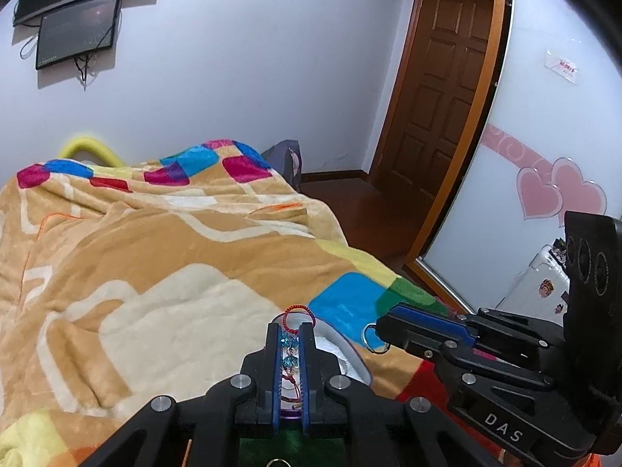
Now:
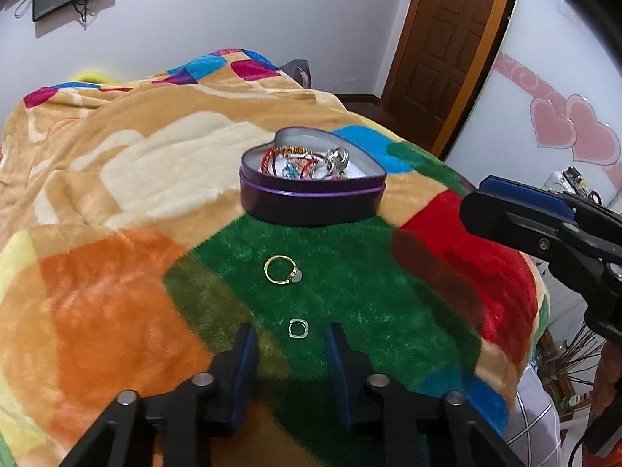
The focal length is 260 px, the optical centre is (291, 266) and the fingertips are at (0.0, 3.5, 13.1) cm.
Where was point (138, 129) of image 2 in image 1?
[131, 282]
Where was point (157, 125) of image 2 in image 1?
[150, 279]
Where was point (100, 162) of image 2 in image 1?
[98, 316]
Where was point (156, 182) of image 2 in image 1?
[158, 360]
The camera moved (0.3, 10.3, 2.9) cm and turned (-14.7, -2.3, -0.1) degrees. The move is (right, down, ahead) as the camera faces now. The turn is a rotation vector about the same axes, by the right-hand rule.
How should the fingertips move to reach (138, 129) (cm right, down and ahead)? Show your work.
Same point in image 1: (131, 282)
Lens distortion: too large to triangulate
Estimated depth ≈ 22.1 cm
Right of the camera ≈ -17.0 cm
Down from the camera ≈ -15.1 cm
From the fingertips = (right, down, depth) - fingertips = (-17.0, -15.1, 22.1) - (0.0, 3.5, 13.1) = (-17.0, -18.6, 9.0) cm
Is that point where the fingertips would close? no
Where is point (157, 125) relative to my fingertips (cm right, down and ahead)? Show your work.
Same point in image 1: (150, 279)
Lens distortion: too large to triangulate
Estimated depth ≈ 22.9 cm
Right of the camera ≈ -14.9 cm
Down from the camera ≈ -15.7 cm
From the fingertips = (right, down, depth) - fingertips = (-14.9, -15.7, 22.9) - (0.0, 3.5, 13.1) = (-14.9, -19.2, 9.8) cm
Is that point where the fingertips would close? no
